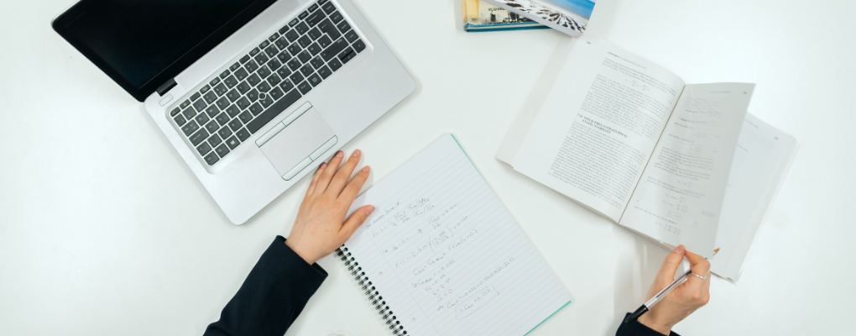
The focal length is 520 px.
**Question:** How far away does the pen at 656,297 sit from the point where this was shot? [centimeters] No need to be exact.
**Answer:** About 75 cm from the camera.

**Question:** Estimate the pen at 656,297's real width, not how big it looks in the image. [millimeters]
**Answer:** It measures about 11 mm.

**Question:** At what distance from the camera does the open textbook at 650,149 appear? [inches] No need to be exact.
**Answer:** It's roughly 30 in from the lens.

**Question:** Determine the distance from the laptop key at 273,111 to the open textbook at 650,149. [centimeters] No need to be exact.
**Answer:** I'd say 55 cm.

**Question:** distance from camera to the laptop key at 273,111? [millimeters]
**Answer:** Its depth is about 727 mm.

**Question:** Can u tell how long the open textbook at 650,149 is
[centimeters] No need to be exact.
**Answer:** It's about 38 cm long.

